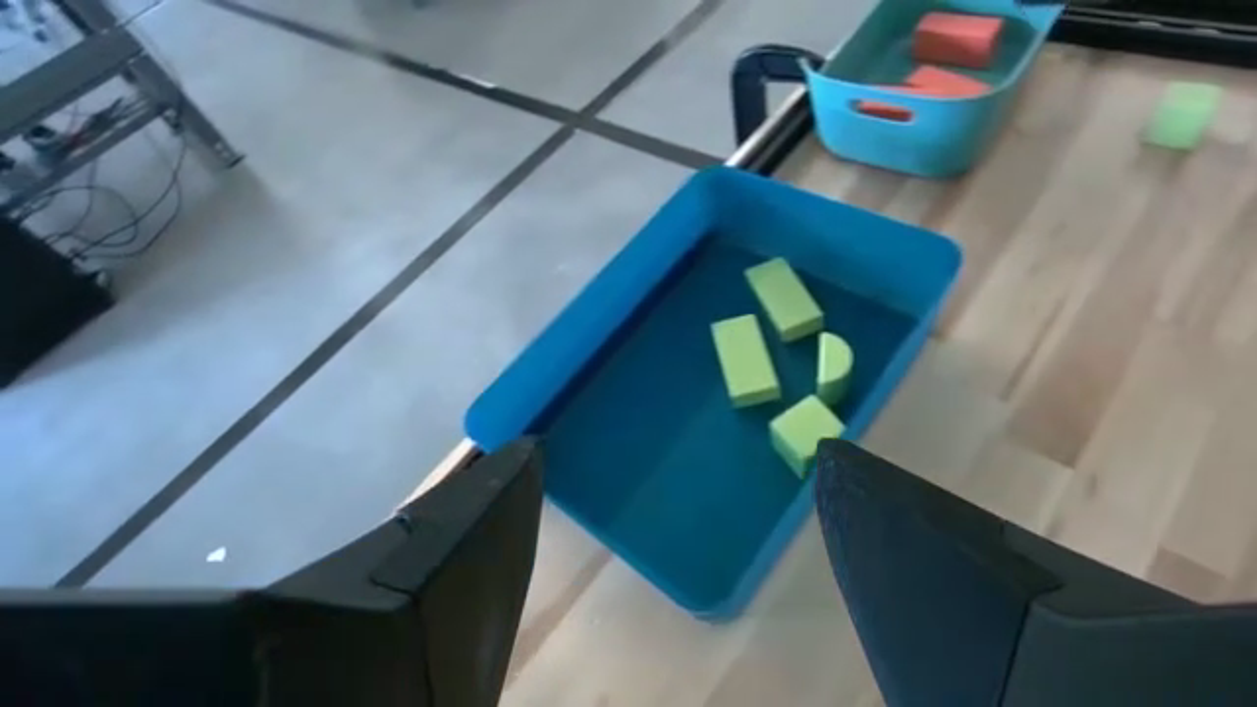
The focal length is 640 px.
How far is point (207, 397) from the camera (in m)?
1.890
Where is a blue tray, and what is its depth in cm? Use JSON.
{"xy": [670, 478], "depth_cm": 39.0}
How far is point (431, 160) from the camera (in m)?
2.350
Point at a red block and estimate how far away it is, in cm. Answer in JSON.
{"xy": [953, 40], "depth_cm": 52.4}
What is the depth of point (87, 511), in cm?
173.4
